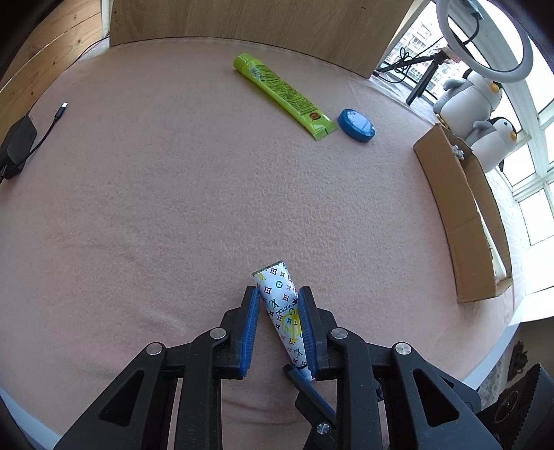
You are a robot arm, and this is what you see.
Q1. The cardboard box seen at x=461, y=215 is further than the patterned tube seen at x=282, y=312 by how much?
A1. ~80 millimetres

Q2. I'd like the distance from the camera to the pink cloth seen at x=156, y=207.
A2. ~134 millimetres

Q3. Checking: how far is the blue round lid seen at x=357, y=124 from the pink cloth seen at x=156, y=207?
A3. ~228 millimetres

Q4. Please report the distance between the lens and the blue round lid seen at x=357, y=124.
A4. ~216 millimetres

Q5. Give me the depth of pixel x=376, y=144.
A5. ~234 millimetres

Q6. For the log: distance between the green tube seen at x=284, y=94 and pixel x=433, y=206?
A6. ~241 millimetres

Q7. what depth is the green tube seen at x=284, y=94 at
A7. ~196 millimetres

